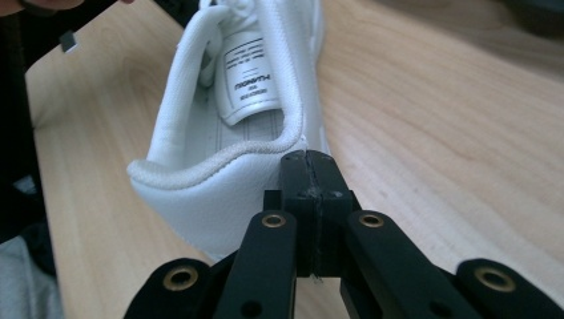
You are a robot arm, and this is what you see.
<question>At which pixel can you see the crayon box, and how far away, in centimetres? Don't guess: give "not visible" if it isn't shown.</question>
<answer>not visible</answer>
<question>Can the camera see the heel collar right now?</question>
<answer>Yes.</answer>
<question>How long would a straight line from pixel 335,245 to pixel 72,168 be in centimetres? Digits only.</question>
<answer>27.8</answer>
